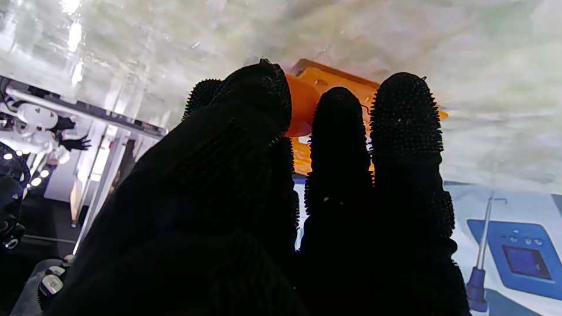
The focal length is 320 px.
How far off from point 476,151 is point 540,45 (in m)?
0.190

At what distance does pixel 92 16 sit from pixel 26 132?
1.762m

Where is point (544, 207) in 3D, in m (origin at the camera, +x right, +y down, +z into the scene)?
(0.385, 0.072, 0.492)

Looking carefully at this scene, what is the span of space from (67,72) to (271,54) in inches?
14.52

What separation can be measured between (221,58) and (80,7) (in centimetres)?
10.1

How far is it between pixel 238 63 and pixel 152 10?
0.070m

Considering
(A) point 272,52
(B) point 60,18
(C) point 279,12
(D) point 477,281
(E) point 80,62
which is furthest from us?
(D) point 477,281

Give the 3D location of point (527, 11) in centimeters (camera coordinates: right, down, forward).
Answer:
(8.7, -5.2, 11.5)

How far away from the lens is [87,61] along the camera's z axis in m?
0.336

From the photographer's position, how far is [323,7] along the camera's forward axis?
0.142 m

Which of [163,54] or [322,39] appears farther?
[163,54]

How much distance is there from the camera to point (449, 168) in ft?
1.339

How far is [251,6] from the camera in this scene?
155 millimetres

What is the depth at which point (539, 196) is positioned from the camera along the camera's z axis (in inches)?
19.64

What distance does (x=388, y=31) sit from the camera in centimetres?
14.8

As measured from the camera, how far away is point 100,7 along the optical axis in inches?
7.73

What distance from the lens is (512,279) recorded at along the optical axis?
1.620 ft

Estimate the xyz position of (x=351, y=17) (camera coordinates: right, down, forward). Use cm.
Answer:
(3.2, -6.4, 14.4)

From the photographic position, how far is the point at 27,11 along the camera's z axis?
0.766ft

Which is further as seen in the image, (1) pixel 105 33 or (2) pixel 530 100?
(1) pixel 105 33

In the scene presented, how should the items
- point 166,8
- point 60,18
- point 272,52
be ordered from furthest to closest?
point 60,18 → point 272,52 → point 166,8

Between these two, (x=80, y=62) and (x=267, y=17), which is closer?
(x=267, y=17)

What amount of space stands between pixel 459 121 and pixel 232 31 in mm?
173
